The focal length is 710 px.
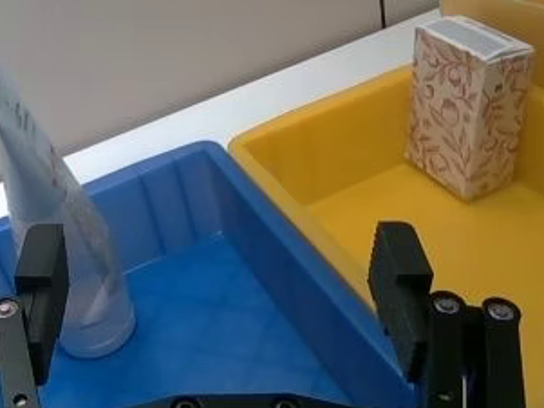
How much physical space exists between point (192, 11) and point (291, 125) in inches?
7.21

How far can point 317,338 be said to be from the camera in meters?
0.353

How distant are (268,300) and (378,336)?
0.375 feet

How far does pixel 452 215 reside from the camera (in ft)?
1.514

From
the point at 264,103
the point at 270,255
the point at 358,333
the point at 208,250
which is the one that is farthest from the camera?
the point at 264,103

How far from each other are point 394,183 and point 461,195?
0.047 metres

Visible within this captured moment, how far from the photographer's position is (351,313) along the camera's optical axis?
30.8 cm

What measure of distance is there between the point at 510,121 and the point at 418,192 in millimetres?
75

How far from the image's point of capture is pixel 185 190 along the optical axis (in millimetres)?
427

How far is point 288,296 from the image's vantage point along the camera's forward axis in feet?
1.220

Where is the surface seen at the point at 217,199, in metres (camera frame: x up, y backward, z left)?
(0.003, -0.430, 0.033)

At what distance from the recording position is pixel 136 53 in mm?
554

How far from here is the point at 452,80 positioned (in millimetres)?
436

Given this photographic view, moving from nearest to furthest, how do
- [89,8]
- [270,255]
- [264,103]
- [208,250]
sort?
[270,255], [208,250], [89,8], [264,103]

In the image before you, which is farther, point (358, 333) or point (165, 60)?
point (165, 60)

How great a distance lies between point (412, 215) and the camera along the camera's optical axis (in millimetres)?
463

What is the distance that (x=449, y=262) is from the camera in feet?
1.406

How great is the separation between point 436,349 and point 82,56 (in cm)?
43.9

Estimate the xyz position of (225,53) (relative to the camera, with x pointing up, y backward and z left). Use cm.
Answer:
(12.9, -60.4, 4.1)

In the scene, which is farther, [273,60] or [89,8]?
[273,60]

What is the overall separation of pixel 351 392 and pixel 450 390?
0.191 m

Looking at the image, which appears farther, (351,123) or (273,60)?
(273,60)

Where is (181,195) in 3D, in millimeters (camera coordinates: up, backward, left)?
(5, -429, 55)
